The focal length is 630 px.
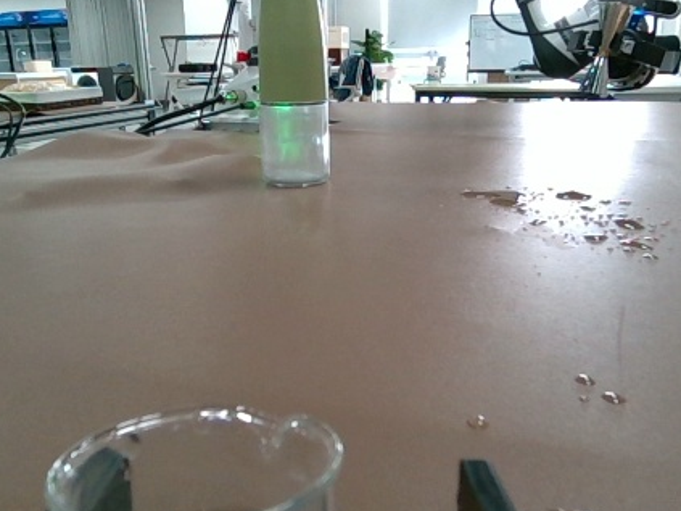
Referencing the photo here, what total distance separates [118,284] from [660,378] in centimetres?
28.8

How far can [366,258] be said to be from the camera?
410 mm

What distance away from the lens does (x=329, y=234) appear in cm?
46.8

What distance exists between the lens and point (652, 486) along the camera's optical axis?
0.189 m

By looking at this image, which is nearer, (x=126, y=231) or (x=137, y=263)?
(x=137, y=263)

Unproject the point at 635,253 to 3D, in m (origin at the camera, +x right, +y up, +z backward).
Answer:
(0.194, 0.001, -0.409)

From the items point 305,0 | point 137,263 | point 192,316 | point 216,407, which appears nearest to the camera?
point 216,407

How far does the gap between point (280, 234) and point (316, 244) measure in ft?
0.136

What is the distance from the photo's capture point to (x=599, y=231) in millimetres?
462

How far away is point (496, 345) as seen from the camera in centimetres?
28.3

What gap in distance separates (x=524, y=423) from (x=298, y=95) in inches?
18.25

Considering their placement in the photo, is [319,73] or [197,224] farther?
[319,73]

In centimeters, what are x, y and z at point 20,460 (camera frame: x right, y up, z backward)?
(-10.6, -6.8, -20.6)

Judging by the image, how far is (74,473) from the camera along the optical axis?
193 millimetres

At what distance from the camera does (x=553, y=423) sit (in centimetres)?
22.2

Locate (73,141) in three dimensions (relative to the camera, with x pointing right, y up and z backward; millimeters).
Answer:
(-377, 161, -872)

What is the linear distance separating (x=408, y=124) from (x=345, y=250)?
2.664 feet

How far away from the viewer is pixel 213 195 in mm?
599

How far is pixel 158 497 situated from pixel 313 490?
44 millimetres

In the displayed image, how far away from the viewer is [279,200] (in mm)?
580

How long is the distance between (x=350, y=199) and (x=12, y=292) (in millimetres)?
304

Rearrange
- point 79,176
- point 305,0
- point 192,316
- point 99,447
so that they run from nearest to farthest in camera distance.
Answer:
point 99,447 < point 192,316 < point 305,0 < point 79,176

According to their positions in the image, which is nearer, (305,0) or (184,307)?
(184,307)
